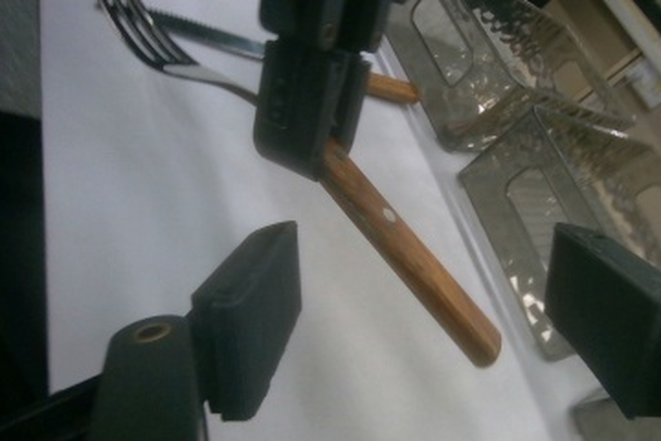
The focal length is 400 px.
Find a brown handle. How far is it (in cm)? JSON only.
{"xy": [410, 258], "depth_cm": 13.3}
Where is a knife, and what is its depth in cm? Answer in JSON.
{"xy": [397, 90], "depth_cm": 30.0}
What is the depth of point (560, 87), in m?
0.498
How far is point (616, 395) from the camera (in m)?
0.076
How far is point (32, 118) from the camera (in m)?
0.160
